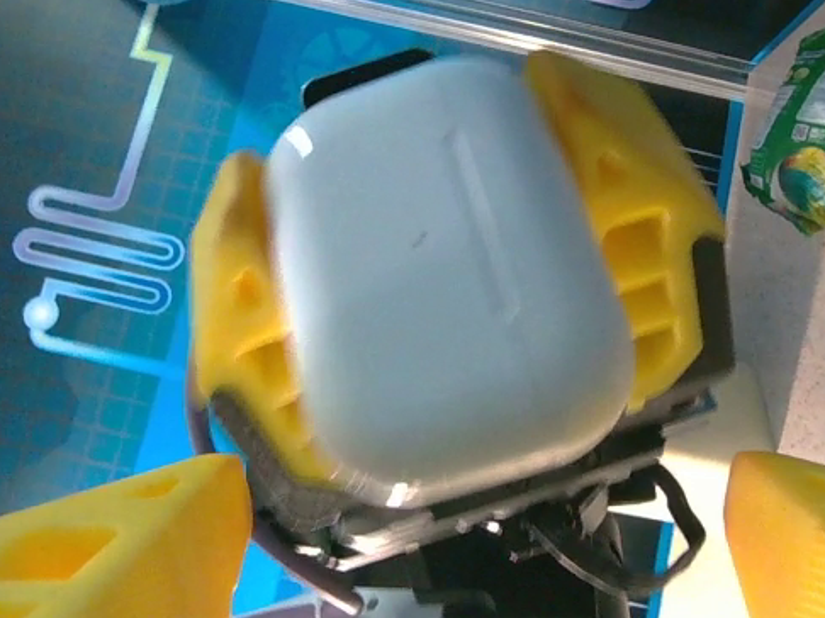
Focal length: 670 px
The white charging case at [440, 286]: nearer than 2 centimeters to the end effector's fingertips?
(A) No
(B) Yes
(A) No

